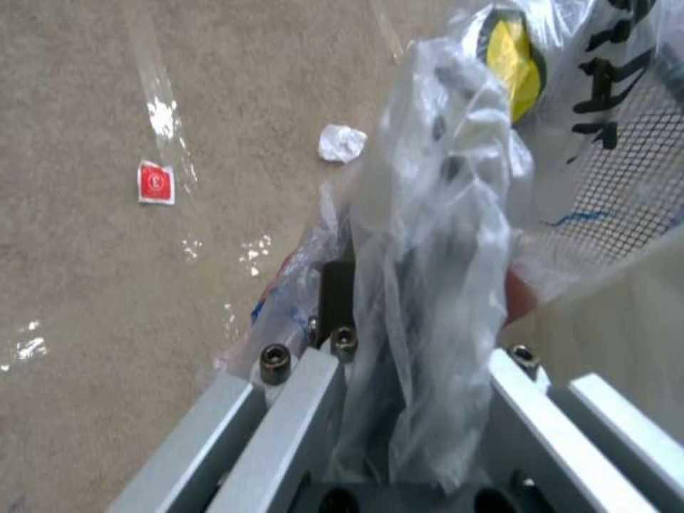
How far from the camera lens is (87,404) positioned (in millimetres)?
394

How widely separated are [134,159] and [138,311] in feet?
0.568

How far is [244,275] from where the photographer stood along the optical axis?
1.692ft

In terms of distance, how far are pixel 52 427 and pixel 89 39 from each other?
0.426m

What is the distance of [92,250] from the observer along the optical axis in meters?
0.446

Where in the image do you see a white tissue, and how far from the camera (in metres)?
[343, 143], 0.652 metres

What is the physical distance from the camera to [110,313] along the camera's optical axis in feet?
1.416

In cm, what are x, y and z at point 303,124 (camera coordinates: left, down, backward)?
(7.5, -18.3, -64.9)

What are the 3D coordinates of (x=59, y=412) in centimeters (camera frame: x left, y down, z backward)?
(31.5, 13.1, -38.2)

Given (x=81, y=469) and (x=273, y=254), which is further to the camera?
(x=273, y=254)

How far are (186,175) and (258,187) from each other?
10.9 centimetres

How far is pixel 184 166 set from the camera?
0.530m

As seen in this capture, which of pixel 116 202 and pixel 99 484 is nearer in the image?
pixel 99 484

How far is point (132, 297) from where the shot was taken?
1.465 feet

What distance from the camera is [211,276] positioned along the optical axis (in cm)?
49.6

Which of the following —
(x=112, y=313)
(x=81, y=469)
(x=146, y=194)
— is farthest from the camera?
(x=146, y=194)

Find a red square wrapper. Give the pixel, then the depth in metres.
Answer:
(154, 183), 0.502 metres

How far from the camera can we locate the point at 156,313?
452 millimetres

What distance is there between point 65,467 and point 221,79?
1.551ft
